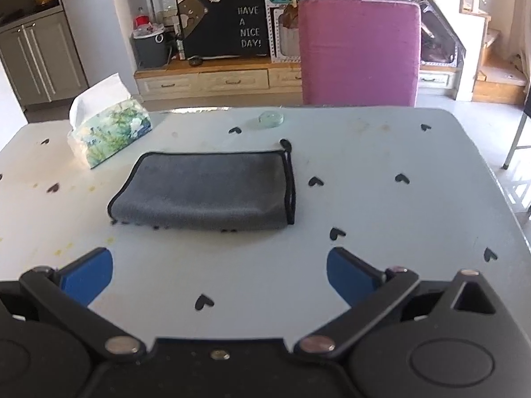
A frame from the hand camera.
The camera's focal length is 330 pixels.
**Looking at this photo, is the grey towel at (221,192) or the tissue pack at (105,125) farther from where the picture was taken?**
tissue pack

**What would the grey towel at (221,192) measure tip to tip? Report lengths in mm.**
298

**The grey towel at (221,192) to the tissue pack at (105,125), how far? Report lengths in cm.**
29.7

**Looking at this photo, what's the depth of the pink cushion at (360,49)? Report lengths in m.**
1.709

